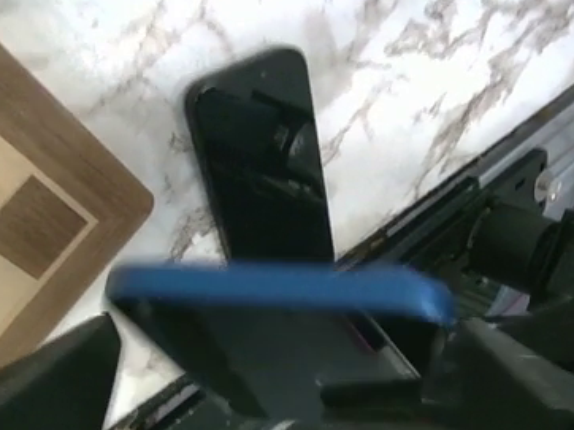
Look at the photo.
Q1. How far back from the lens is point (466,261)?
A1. 0.500 m

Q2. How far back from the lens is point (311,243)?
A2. 0.373 m

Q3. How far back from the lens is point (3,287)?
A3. 0.239 m

